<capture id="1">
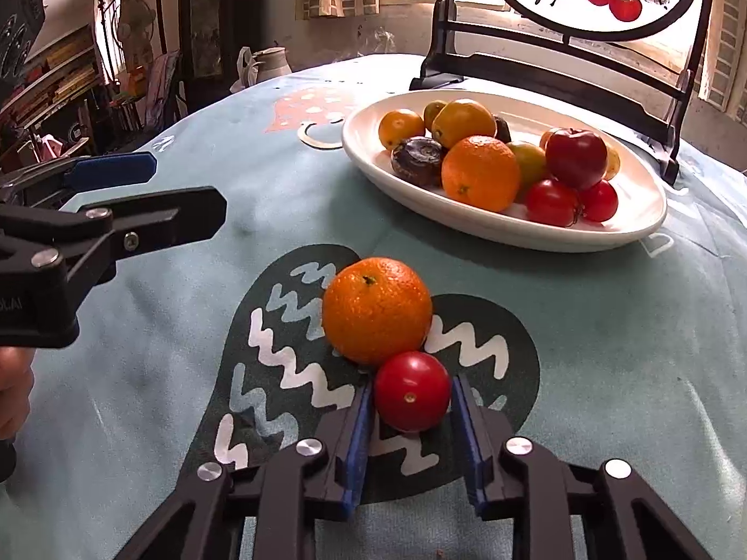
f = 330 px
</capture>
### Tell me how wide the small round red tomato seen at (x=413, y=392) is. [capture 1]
2.6 cm.

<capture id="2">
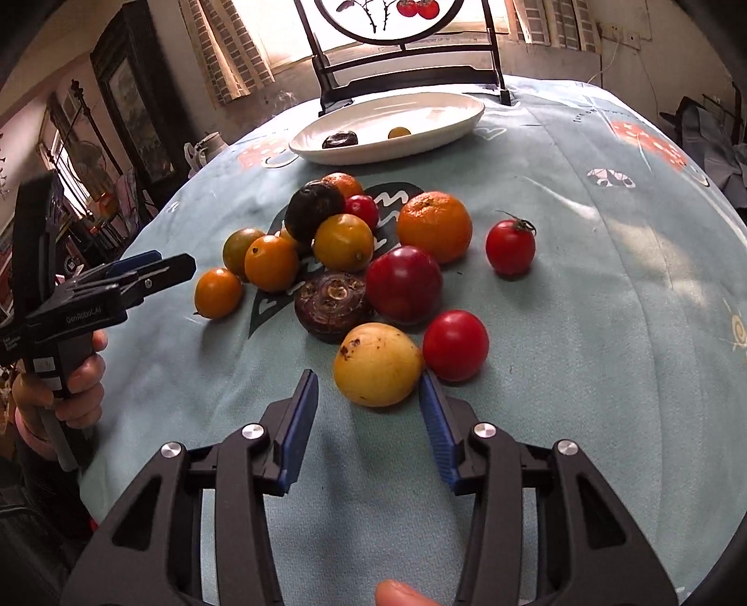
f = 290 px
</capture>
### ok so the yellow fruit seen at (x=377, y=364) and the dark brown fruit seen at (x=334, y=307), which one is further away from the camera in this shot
The dark brown fruit.

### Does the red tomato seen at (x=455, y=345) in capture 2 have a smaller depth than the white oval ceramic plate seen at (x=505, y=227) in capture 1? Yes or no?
Yes.

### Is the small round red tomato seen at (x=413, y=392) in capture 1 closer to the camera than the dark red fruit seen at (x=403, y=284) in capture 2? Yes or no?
Yes.

